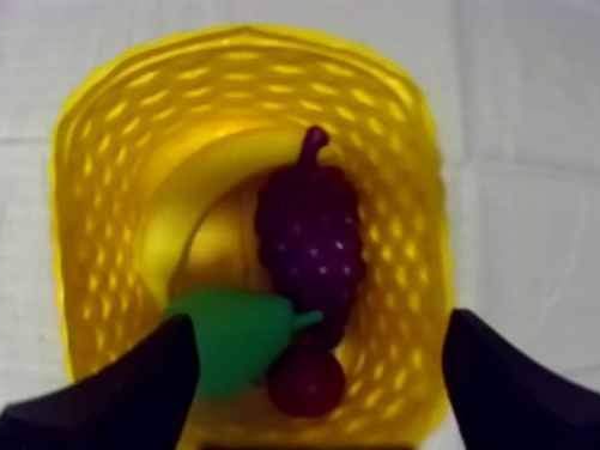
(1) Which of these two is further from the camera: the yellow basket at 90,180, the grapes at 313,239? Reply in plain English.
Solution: Of the yellow basket at 90,180 and the grapes at 313,239, the more remote from the camera is the grapes.
